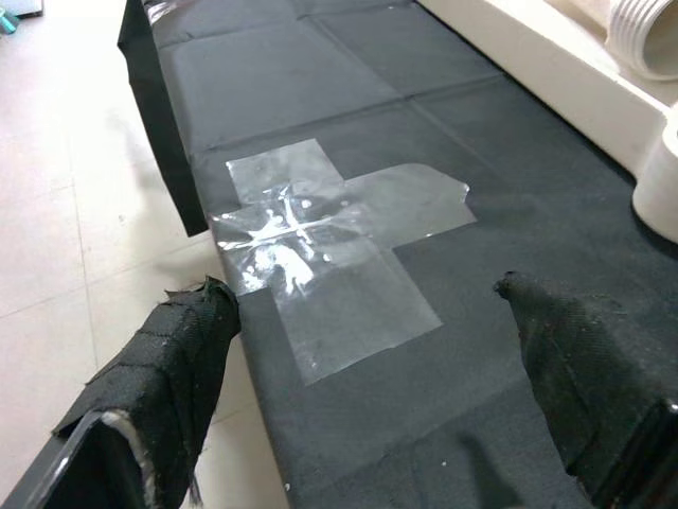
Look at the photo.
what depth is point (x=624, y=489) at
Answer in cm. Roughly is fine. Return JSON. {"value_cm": 6}
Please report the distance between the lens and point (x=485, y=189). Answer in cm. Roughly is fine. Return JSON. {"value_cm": 23}
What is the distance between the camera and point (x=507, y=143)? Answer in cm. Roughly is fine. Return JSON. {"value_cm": 26}
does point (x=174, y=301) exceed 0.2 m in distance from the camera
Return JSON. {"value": false}
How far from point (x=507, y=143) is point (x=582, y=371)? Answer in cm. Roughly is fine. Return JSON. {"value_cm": 21}
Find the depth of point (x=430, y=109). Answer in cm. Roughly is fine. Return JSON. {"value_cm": 29}
